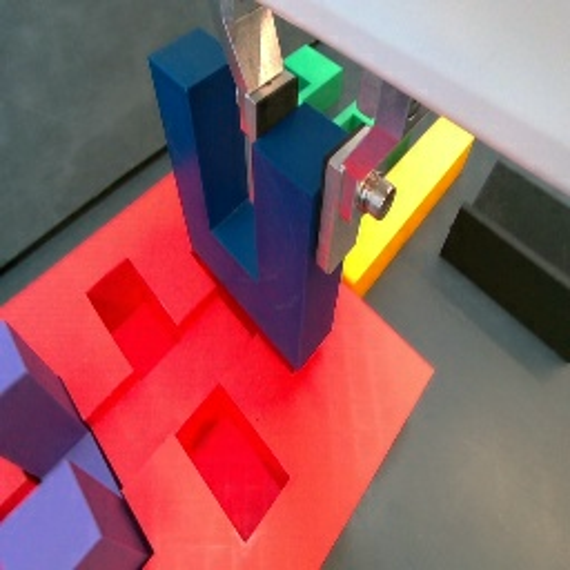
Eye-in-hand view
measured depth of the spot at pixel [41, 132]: 32 cm
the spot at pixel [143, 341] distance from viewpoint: 27 cm
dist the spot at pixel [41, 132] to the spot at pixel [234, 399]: 27 cm
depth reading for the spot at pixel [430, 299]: 30 cm
